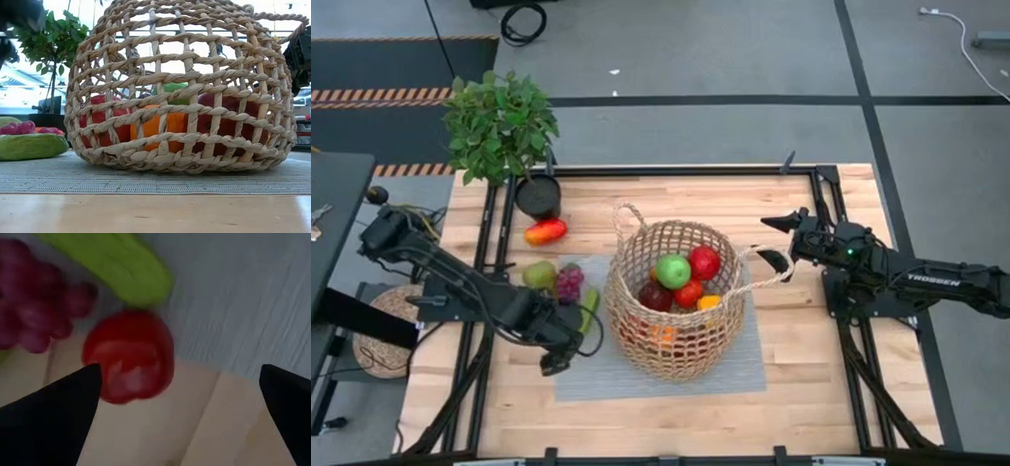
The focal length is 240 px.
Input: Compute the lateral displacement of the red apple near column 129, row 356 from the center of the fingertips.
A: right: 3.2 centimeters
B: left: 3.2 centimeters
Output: B: left: 3.2 centimeters
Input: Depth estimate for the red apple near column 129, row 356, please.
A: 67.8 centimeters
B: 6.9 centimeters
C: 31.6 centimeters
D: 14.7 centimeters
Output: D: 14.7 centimeters
